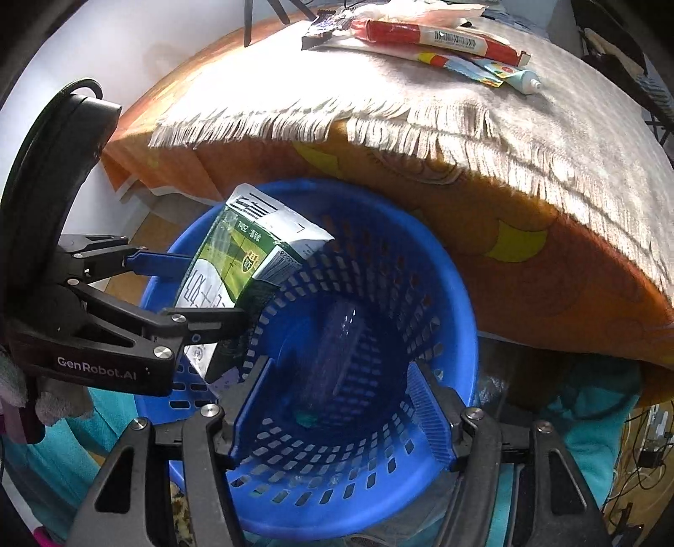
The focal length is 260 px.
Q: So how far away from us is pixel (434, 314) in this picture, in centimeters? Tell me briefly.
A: About 16.3 cm.
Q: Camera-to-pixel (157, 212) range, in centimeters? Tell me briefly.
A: 62.3 cm, roughly.
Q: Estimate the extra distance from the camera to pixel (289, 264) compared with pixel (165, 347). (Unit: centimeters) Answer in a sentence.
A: That's about 6.8 cm.
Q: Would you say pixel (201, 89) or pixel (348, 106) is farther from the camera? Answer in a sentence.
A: Pixel (201, 89) is further.
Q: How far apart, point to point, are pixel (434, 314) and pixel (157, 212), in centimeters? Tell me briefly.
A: About 81.1 cm apart.
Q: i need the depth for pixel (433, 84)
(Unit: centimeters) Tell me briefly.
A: Estimated at 12.6 cm.
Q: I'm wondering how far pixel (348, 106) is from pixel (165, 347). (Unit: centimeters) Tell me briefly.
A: 15.8 cm
